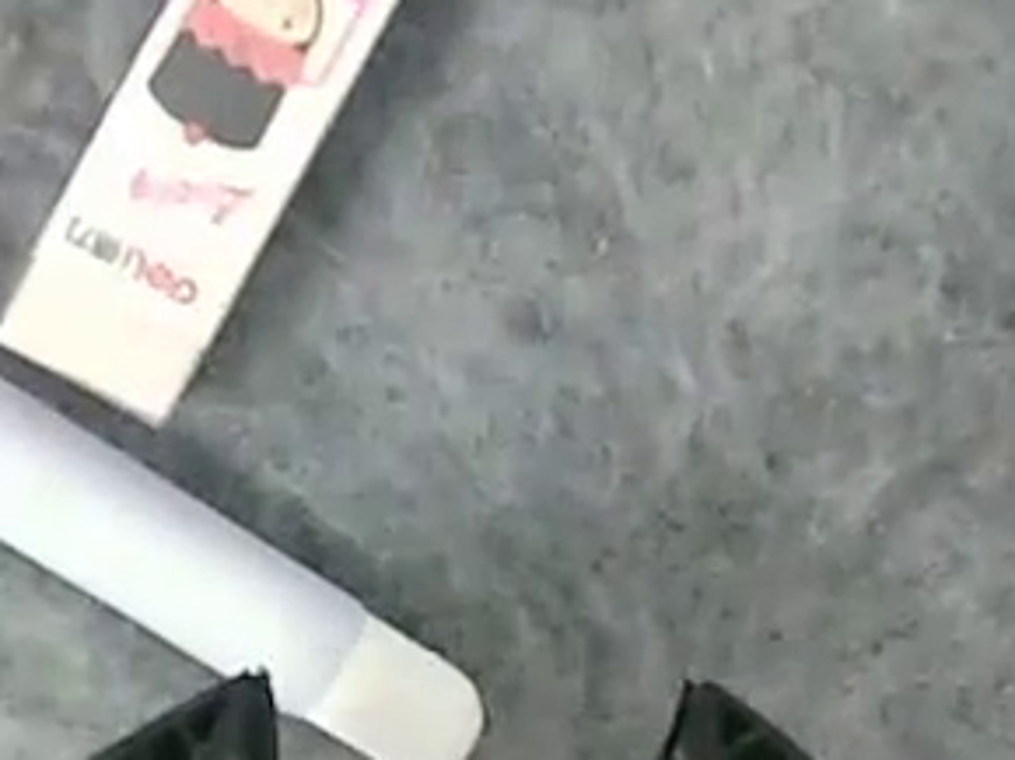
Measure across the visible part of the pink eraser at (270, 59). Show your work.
Real span ~ 1.6 cm
Opposite edges: (169, 3), (344, 100)
Apparent span = sqrt((344 - 169)**2 + (100 - 3)**2) = 200 px
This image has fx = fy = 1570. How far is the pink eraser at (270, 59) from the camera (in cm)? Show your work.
Depth = focal length * real span / apparent span = 1570 * 1.6 / 200 = 12.6 cm
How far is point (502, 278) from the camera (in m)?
0.149
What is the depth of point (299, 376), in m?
0.149
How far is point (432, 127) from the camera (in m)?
0.147
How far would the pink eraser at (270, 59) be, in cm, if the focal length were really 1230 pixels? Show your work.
Depth = focal length * real span / apparent span = 1230 * 1.6 / 200 = 9.8 cm
